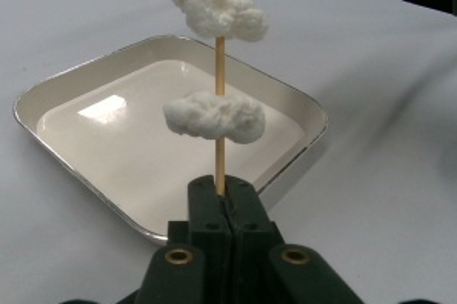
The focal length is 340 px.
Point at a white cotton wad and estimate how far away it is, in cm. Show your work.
Location: (206, 115)
Opposite edges: (211, 138), (216, 95)
Size in pixels = sqrt((216 - 211)^2 + (138 - 95)^2) = 43 px
True size: about 1.2 cm
Distance = focal length * true size / size in pixels = 340 * 1.2 / 43 = 9.5 cm
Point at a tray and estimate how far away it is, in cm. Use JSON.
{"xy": [88, 111], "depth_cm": 21.9}
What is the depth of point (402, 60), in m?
0.305
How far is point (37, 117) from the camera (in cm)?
20.7
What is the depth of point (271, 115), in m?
0.230
